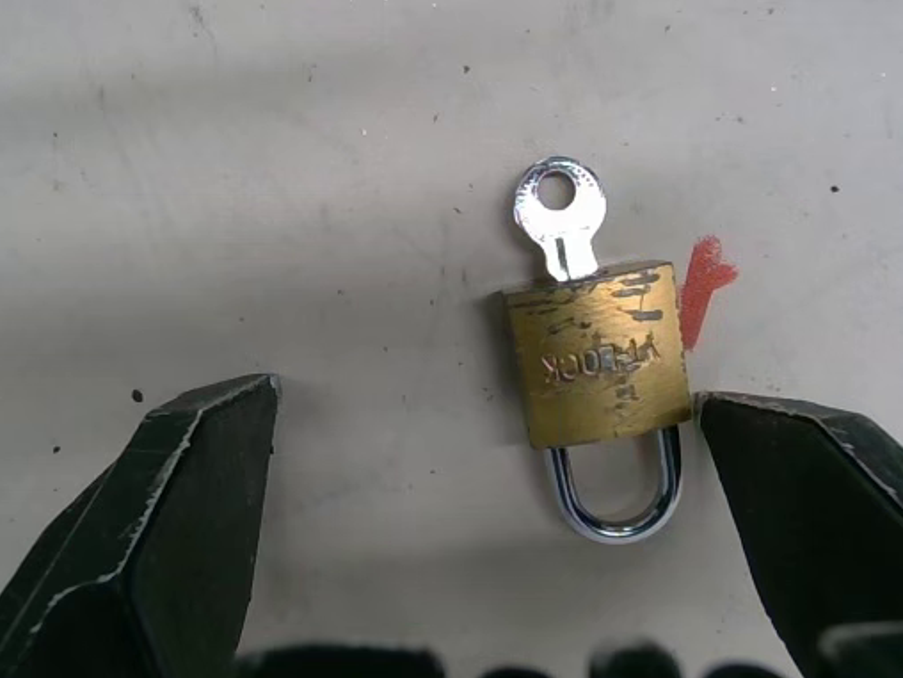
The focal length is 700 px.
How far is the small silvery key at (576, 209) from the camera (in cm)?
10.5
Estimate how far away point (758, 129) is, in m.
0.105
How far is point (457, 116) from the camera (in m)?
0.105
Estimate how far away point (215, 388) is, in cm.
9.5
